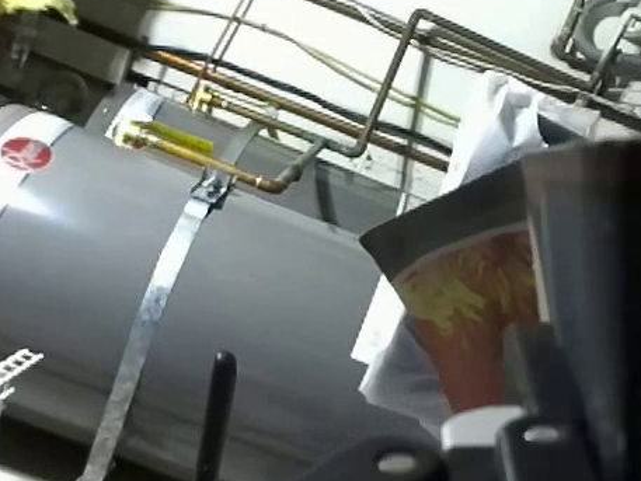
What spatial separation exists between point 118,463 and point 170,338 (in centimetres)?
25.1

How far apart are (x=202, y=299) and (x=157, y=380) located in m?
0.135

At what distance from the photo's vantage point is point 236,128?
7.223 feet

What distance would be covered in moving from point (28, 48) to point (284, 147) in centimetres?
68.0

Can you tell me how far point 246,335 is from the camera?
4.884 ft

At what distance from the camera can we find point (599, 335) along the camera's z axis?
0.129 meters

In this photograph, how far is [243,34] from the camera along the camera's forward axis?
8.251 feet

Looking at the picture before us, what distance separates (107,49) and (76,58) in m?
0.079

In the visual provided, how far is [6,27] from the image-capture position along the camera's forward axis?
242.7 cm

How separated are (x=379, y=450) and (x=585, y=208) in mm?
43

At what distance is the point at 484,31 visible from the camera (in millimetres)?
2462

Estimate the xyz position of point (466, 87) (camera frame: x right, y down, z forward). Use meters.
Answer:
(0.357, -0.372, 2.495)

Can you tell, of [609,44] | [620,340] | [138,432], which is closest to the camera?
[620,340]

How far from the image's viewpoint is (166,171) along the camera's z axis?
64.22 inches

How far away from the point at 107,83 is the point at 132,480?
120.6cm

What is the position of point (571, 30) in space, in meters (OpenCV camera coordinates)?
(0.594, -0.497, 2.406)

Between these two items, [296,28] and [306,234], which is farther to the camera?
[296,28]

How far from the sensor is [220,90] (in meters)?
2.481

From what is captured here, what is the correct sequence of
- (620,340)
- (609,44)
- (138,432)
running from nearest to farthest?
1. (620,340)
2. (138,432)
3. (609,44)

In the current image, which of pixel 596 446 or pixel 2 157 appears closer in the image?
pixel 596 446

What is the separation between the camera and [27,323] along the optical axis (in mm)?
1517

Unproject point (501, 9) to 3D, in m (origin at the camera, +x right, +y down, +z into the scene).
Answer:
(0.434, -0.553, 2.449)

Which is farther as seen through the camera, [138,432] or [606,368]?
[138,432]
